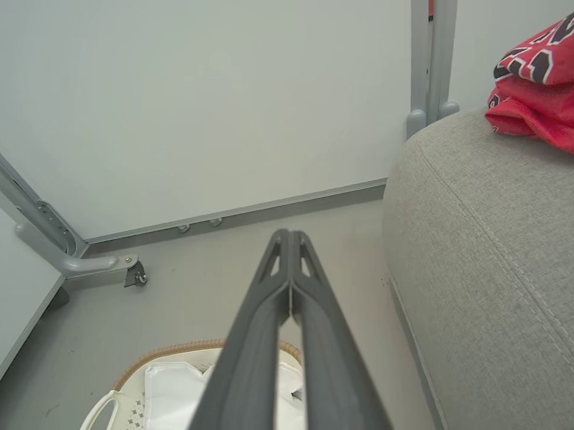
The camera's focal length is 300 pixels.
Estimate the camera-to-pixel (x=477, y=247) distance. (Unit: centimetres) 24.6cm
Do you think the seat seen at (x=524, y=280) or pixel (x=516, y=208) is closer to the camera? the seat seen at (x=524, y=280)
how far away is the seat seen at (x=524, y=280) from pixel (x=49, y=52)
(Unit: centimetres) 84.0cm
